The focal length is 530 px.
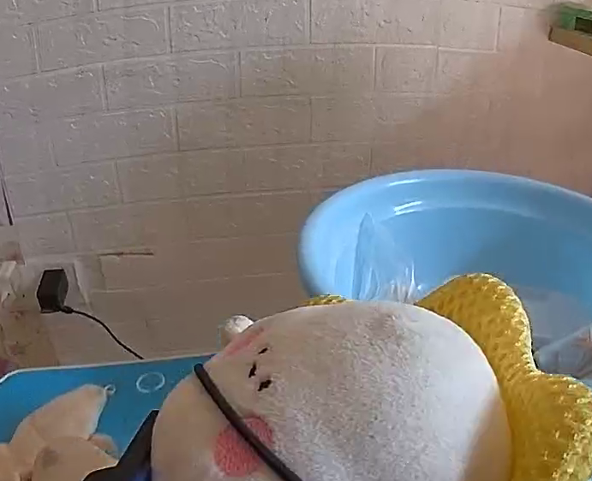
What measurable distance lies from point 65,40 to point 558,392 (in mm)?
768

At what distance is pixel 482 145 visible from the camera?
0.82 m

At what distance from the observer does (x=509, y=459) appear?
0.08 m

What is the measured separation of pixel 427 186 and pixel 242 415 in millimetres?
333

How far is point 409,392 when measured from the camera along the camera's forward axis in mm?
82

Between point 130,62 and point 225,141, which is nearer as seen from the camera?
point 130,62

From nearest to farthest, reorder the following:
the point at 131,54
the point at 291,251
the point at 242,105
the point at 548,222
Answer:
1. the point at 548,222
2. the point at 131,54
3. the point at 242,105
4. the point at 291,251

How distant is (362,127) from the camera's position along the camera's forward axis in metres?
0.79

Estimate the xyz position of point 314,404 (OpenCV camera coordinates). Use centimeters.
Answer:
(0.3, 2.7, 8.3)

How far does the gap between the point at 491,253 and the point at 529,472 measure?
1.130 feet

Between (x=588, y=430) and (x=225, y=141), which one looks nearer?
(x=588, y=430)

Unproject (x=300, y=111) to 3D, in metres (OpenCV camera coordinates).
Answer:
(0.005, -0.192, 0.766)

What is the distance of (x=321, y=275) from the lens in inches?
10.55

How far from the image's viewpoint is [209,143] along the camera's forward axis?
30.46 inches

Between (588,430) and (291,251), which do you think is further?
(291,251)

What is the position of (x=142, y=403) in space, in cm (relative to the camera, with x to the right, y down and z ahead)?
(-9.9, 10.3, 31.5)

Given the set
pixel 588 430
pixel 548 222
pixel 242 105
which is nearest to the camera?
pixel 588 430

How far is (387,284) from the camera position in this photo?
1.194 ft

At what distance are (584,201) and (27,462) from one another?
408mm

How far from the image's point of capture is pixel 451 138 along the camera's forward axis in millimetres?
810

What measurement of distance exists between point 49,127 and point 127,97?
0.13 metres

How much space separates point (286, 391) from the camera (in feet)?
0.28

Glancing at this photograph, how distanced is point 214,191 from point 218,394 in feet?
2.42
